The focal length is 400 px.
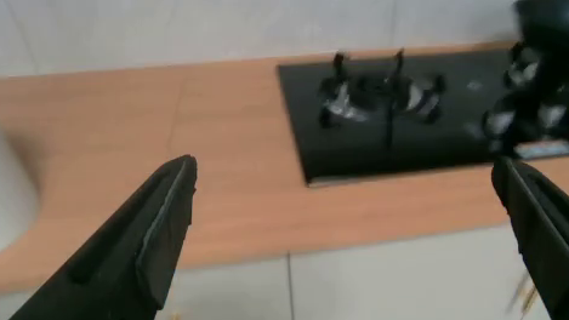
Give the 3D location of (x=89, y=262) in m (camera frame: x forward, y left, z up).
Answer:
(0.087, 0.042, -0.022)

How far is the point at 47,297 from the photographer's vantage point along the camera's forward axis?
0.077 meters

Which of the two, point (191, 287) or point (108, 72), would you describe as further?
point (108, 72)

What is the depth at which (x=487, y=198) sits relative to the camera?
0.454m

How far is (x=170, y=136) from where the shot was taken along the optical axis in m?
0.583

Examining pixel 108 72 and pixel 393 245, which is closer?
pixel 393 245

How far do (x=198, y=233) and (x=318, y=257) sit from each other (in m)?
0.150

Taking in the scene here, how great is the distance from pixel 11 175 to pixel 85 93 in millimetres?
250

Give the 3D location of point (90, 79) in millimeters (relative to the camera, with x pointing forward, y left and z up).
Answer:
(748, 348, 145)

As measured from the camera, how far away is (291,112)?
24.16 inches

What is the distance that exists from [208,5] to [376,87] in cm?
41.8

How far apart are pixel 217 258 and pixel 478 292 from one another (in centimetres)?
43.8

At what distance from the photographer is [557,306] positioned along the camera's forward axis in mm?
86

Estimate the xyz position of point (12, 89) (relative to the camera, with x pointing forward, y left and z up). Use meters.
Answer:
(0.734, 0.474, 0.124)

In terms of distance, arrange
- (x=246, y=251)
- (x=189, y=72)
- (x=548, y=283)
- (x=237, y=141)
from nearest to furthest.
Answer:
(x=548, y=283) < (x=246, y=251) < (x=237, y=141) < (x=189, y=72)

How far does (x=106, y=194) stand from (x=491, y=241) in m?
0.504

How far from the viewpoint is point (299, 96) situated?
652 mm

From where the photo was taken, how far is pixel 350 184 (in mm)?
485

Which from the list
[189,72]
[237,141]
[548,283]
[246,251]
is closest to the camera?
[548,283]

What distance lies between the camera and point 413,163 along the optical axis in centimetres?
51.6

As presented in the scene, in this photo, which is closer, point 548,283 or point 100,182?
point 548,283

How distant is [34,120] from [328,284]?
511mm

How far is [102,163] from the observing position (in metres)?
0.543
